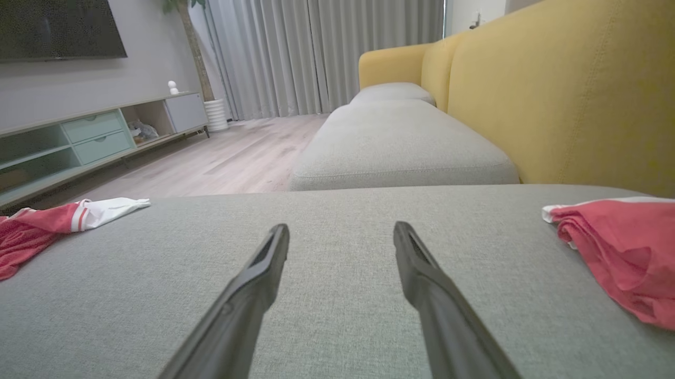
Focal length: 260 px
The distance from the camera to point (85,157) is 171 centimetres.
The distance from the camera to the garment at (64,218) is 38 centimetres.
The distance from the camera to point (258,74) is 356 centimetres.
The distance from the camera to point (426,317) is 7 centimetres.
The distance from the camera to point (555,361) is 16 centimetres.
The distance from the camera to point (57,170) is 172 centimetres.
